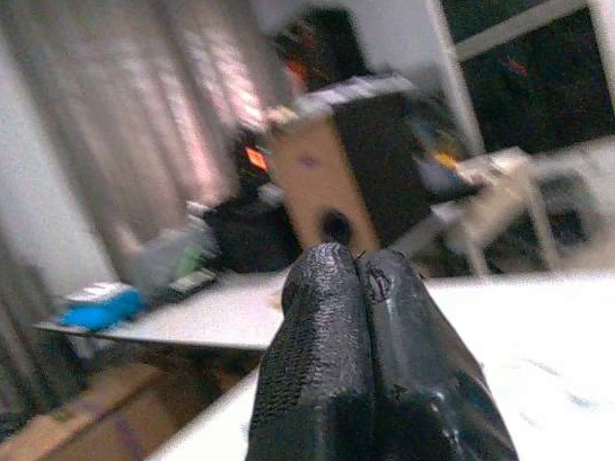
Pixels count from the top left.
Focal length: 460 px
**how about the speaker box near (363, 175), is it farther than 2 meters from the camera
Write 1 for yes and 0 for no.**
0

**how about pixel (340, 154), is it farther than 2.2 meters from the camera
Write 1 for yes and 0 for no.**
0

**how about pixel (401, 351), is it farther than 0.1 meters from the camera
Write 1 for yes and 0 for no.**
0

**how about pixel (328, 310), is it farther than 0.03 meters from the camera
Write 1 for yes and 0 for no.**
1

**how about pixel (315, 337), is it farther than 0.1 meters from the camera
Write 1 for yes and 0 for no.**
0

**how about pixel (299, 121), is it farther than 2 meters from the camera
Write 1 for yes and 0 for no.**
0

